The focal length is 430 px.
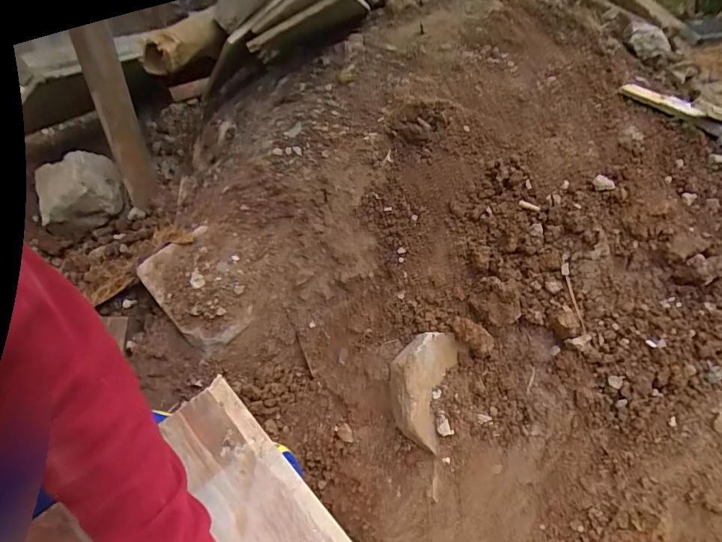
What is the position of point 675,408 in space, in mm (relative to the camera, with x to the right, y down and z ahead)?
(389, 170, 534)

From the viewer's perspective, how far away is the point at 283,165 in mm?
788

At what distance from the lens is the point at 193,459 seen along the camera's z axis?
1.448 feet

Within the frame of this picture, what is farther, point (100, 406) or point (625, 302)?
point (625, 302)

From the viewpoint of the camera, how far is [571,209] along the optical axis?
62.4cm

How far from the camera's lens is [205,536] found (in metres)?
0.375

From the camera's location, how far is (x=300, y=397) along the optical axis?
65.8cm

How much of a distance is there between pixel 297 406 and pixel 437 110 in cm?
53.2

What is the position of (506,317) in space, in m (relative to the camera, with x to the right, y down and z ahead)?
(0.194, 0.061, 0.576)

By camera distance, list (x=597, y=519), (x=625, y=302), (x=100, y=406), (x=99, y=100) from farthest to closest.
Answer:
(x=99, y=100), (x=625, y=302), (x=597, y=519), (x=100, y=406)

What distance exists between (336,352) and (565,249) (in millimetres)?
367

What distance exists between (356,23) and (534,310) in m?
0.683

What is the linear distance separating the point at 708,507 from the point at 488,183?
1.568ft

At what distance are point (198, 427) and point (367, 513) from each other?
246 millimetres

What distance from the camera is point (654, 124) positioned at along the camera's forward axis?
70.0cm

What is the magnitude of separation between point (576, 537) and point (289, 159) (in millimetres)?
706

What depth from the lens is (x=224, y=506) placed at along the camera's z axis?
16.90 inches

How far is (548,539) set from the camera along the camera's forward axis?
52.6cm

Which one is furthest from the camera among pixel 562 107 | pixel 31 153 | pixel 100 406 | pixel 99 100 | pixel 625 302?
pixel 31 153

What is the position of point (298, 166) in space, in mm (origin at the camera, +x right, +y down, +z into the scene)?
(-113, -188, 778)

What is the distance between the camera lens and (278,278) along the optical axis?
2.409 feet

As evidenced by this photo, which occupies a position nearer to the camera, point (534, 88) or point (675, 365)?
point (675, 365)

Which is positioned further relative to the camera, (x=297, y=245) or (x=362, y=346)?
(x=297, y=245)
